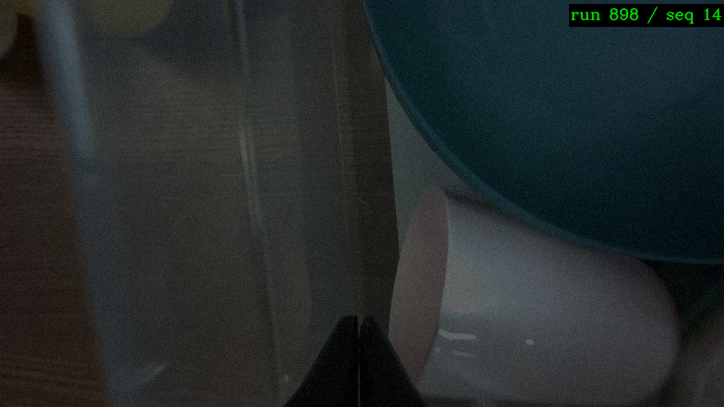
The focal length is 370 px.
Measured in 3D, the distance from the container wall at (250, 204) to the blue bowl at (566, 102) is 155 millimeters.
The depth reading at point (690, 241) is 110 millimeters.
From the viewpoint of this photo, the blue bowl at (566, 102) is 150 millimeters away.
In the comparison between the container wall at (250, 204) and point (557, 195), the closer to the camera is point (557, 195).
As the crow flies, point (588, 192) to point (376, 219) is 93 millimeters.
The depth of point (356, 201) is 186 millimeters.
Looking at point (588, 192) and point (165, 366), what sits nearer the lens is point (588, 192).
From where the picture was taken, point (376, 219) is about 186 millimeters away.
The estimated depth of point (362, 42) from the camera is 175 millimeters.
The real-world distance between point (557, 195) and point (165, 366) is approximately 224 millimeters.
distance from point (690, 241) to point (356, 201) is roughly 128 millimeters
